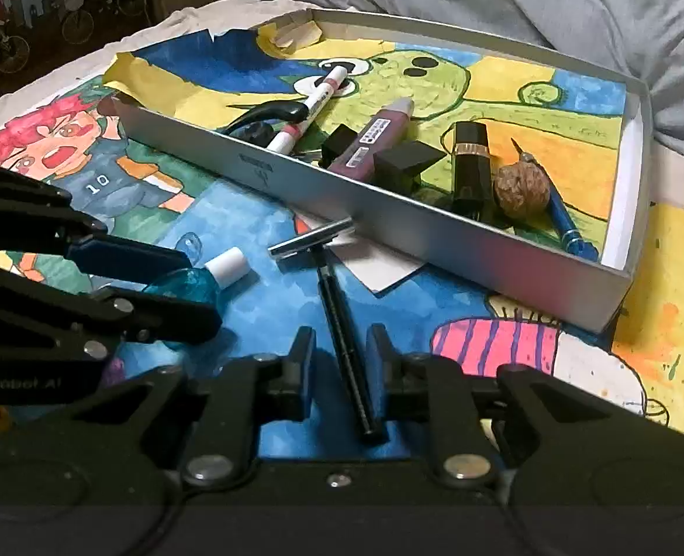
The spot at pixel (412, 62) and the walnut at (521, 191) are 8.9 in apart.
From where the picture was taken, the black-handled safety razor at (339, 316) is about 7.0 in away.
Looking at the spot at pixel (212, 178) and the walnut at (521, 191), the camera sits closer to the walnut at (521, 191).
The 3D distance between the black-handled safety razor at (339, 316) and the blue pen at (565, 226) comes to 4.9 in.
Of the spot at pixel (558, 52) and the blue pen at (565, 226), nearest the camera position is the blue pen at (565, 226).
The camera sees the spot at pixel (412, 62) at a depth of 14.3 in.
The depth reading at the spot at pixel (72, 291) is 7.9 in.
